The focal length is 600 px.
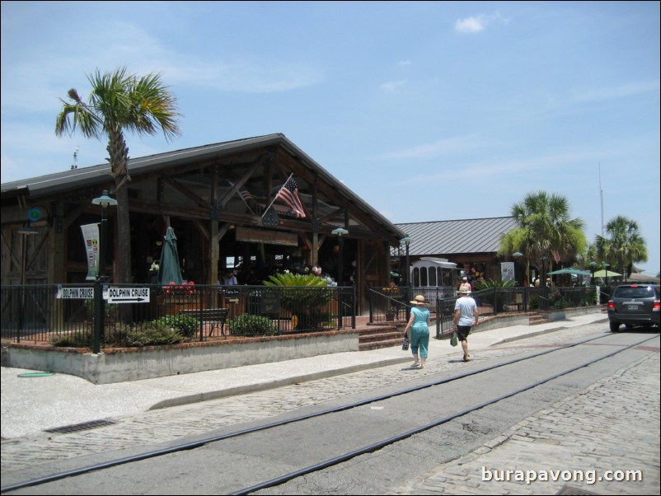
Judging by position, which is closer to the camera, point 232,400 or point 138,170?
point 232,400

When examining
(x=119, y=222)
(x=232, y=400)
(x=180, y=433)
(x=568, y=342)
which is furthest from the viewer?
(x=568, y=342)

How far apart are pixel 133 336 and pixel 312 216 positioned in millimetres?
11809

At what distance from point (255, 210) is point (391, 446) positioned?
47.7 feet

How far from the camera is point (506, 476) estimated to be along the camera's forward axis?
20.1ft

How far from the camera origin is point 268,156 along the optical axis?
20.6 metres

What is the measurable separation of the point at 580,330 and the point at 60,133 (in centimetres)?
2163

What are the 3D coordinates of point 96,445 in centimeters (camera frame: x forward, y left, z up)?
(717, 279, -236)

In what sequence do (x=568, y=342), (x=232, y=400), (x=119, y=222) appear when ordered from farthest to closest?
(x=568, y=342) → (x=119, y=222) → (x=232, y=400)

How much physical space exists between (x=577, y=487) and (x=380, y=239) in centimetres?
2069

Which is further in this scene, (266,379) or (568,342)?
(568,342)

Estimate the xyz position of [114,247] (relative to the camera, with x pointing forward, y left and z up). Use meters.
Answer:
(15.91, 5.72, 0.01)

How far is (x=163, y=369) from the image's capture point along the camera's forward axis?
11.8 m

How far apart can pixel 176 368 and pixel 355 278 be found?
47.4 ft

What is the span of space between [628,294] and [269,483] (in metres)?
20.7

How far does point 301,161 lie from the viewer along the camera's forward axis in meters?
22.4

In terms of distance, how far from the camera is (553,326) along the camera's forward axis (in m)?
27.2

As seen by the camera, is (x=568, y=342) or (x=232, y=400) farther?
(x=568, y=342)

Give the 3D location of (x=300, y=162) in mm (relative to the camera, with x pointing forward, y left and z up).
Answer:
(22391, 1123, 3183)

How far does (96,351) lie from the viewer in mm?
10727

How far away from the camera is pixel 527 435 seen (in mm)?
7789

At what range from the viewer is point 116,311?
1177cm

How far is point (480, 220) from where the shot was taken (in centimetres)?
4647
